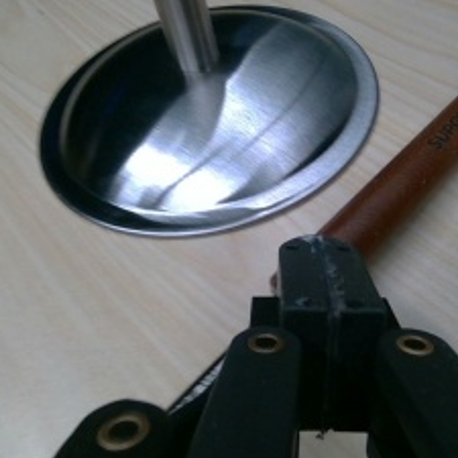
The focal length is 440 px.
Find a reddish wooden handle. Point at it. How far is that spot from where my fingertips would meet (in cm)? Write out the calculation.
Where the fingertips would meet: at (305, 263), depth ≈ 11.2 cm
Reddish wooden handle: at (428, 147), depth ≈ 14.7 cm
Ahead = object depth − fingertip depth = 14.7 − 11.2 = 3.5 cm
Right of the fingertips ≈ 4.4 cm
Down from the fingertips ≈ -3.7 cm
Total distance = √(ahead² + right² + down²) = √(3.5² + 4.4² + (-3.7)²) = 6.7 cm
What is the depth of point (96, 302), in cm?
14.5
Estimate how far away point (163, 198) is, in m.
0.166
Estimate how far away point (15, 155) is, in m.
0.191
